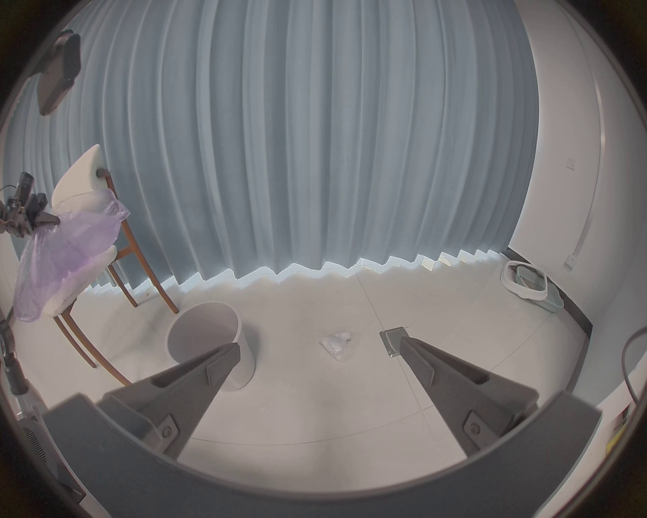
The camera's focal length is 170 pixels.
- Depth estimate for pixel x=349, y=168, please. No need to be exact.
- In this image, the depth of pixel x=349, y=168 is roughly 67 cm.
- Pixel x=430, y=251 and pixel x=461, y=129: which of them is farther from the lens?
- Of the pair pixel x=430, y=251 and pixel x=461, y=129, the one farther out is pixel x=430, y=251.
- For pixel x=459, y=200 and pixel x=170, y=181, which is farther from the camera?
- Comparing how far pixel x=459, y=200 and pixel x=170, y=181 are from the camera, the farther is pixel x=459, y=200.
- How far does the camera sit from pixel x=383, y=357? No need to be exact.
- The camera is separated from pixel x=383, y=357 by 54 cm.
- What's the distance between pixel x=383, y=357 and pixel x=349, y=168? No need to be exact.
- Taking depth into account, pixel x=383, y=357 and pixel x=349, y=168 are 73 cm apart.
- What depth would a depth sensor at the camera report for pixel x=367, y=259? No need to be exact.
- Pixel x=367, y=259 lies at roughly 96 cm from the camera.
